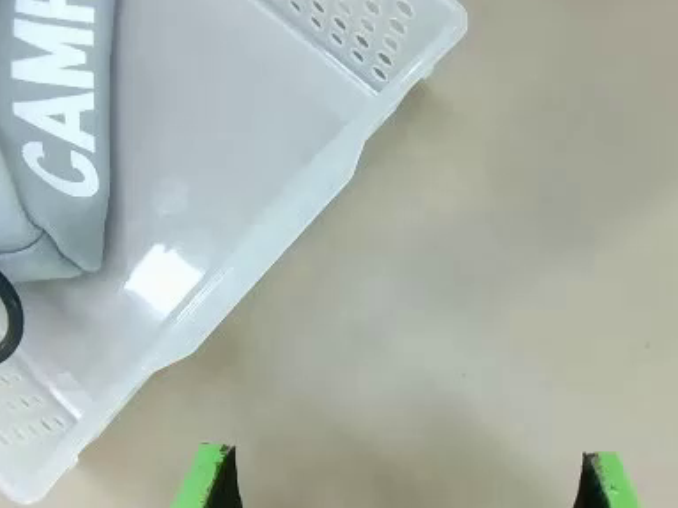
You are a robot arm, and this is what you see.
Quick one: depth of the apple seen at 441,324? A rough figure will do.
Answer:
apple not visible
Which object has the greater depth, the basket seen at 386,96 or pixel 408,294?
Answer:
pixel 408,294
